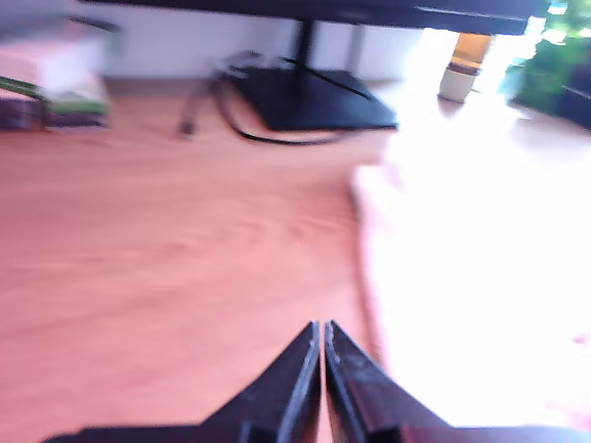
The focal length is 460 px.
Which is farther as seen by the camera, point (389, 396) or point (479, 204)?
point (479, 204)

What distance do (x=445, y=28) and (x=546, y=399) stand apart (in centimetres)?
44.9

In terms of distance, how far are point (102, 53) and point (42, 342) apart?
1.137ft

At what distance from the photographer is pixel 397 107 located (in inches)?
24.33

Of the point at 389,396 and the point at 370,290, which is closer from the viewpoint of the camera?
the point at 389,396

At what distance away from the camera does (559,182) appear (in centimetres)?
51.0

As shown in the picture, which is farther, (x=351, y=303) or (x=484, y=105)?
(x=484, y=105)

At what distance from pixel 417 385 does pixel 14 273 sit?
24.3cm

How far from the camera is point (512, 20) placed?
593 mm

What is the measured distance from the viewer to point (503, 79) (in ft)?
2.346

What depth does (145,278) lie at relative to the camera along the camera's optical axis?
0.958ft

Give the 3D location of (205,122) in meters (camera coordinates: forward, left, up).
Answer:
(0.487, 0.093, 0.103)

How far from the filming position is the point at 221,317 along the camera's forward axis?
0.276 m

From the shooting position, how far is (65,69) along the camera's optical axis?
1.371ft

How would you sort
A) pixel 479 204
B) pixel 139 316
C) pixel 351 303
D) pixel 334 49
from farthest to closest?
1. pixel 334 49
2. pixel 479 204
3. pixel 351 303
4. pixel 139 316

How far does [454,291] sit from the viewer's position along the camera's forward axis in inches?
12.95

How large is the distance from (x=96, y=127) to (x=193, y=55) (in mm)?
193

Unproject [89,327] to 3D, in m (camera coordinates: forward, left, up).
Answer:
(0.255, 0.112, -0.058)

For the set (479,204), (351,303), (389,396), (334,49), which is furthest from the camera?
(334,49)

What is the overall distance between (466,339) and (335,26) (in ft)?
1.618

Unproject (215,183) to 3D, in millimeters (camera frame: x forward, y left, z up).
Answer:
(395, 68, 32)

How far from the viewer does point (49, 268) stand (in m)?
0.285

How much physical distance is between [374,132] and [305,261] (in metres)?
0.262
